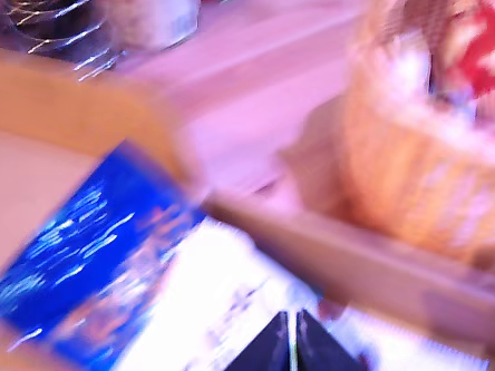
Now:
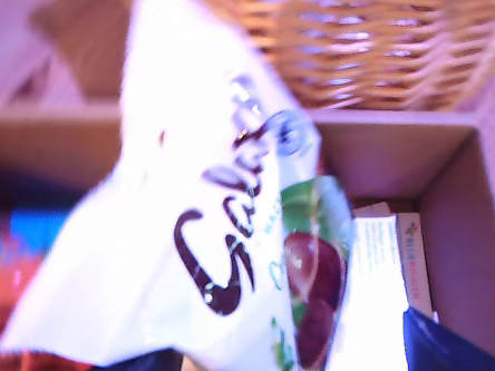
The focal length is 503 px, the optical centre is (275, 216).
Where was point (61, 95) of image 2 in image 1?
[289, 198]
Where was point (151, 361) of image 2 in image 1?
on the gripper
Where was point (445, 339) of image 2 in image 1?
on the gripper
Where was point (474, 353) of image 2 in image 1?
on the gripper
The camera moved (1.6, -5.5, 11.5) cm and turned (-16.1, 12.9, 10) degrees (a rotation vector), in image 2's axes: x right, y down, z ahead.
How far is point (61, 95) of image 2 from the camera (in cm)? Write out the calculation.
Same point in image 1: (289, 198)
Lens distortion: small
Corrected for the turn = (289, 198) rotated by (16.1, -12.9, -10) degrees = (155, 57)
Shift in x = 155 - 61 = 94 px
Pixels from centre = 155 - 275 = -120 px
Depth = (focal length * move right - pixels from centre * move ahead) / shift = (503 * 1.6 - (-120) * 11.5) / 94 = (804.8 - (-1380)) / 94 = 2184.8 / 94 = 23.2 cm
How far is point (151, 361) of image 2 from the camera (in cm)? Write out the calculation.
Same point in image 1: it moves with the camera, so can't triangulate
Estimated depth ≈ 10.6 cm
